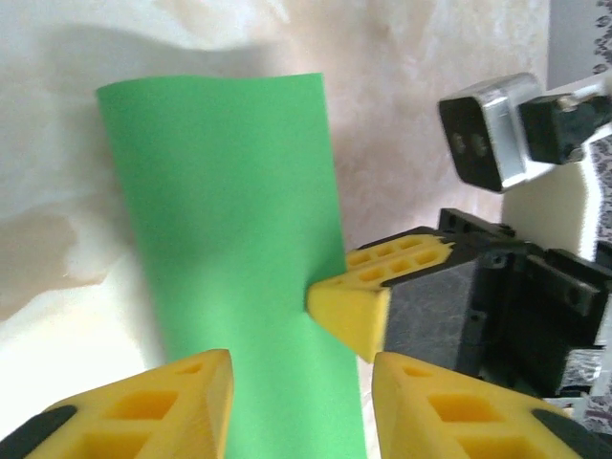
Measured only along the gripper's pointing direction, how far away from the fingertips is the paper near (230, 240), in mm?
48 mm
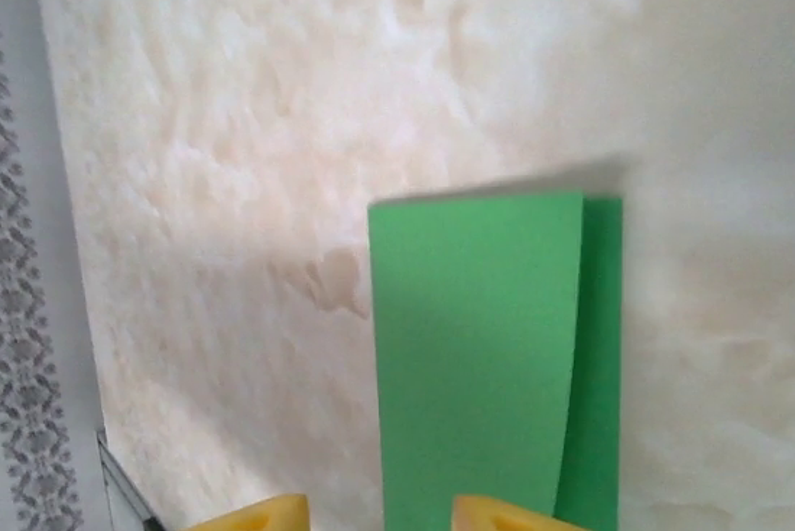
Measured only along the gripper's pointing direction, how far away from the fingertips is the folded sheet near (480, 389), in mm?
80 mm
